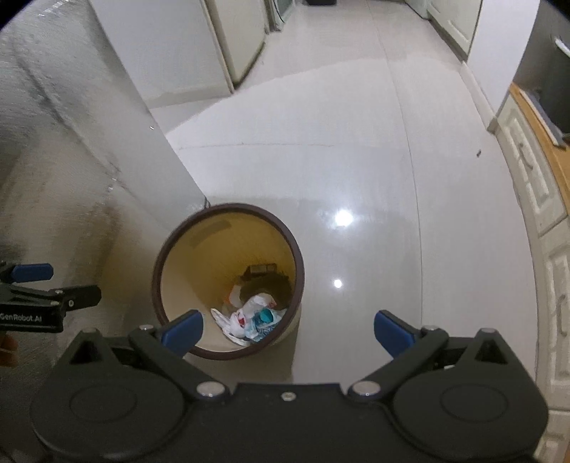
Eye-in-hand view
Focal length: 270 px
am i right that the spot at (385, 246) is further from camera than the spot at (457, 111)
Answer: nope
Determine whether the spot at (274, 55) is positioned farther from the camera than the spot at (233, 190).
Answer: yep
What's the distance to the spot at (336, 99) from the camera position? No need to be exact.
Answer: Estimated at 34 inches.
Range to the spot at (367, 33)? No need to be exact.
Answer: 44 inches from the camera.
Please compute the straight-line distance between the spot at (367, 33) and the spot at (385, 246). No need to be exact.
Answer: Just about 53 inches.
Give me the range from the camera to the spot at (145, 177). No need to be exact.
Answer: The camera is 17 inches from the spot at (145, 177).
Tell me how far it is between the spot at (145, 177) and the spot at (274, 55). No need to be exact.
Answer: I'd say 41 inches.
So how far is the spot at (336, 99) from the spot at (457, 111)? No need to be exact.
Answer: approx 20 inches
